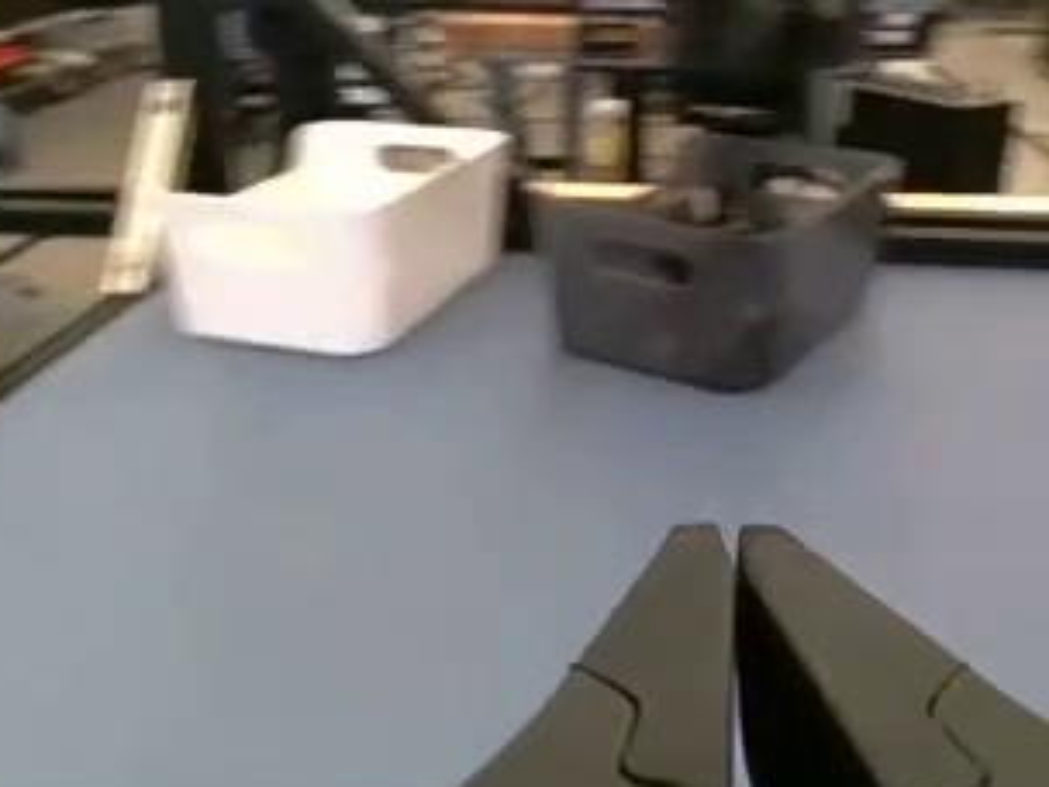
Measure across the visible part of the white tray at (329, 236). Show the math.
Actual span: about 20.2 cm
Opposite edges: (163, 238), (502, 238)
Span in pixels = 502 - 163 = 339 px
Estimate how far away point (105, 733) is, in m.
0.328
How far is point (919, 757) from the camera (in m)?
0.064
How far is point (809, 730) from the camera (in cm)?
7.8
